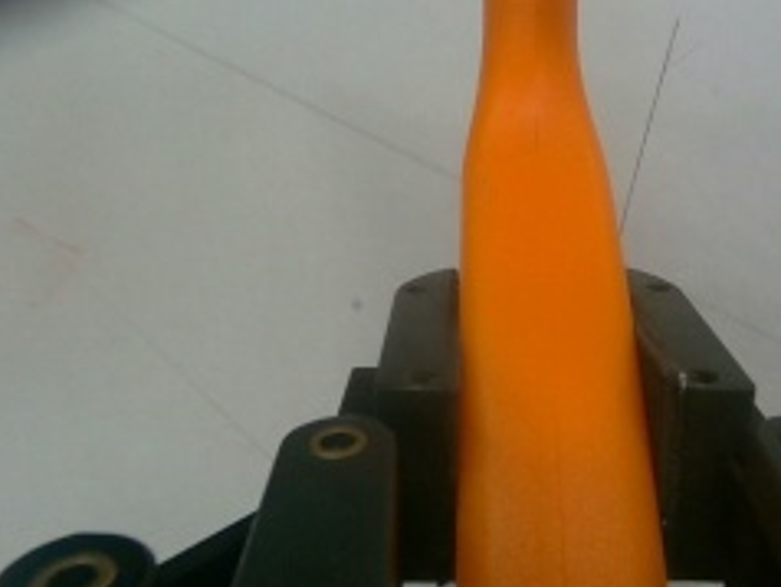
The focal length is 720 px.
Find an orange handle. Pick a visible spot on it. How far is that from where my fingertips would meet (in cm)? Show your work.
Where the fingertips would meet: pixel (524, 329), depth ≈ 11.2 cm
Orange handle: pixel (546, 224), depth ≈ 9.6 cm
Ahead = object depth − fingertip depth = 9.6 − 11.2 = -1.6 cm
Right of the fingertips ≈ 0.2 cm
Down from the fingertips ≈ -1.5 cm
Distance = √(ahead² + right² + down²) = √((-1.6)² + 0.2² + (-1.5)²) = 2.2 cm
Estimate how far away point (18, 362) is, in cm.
21.9
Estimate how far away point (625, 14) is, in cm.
22.5
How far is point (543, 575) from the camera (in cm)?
7.1
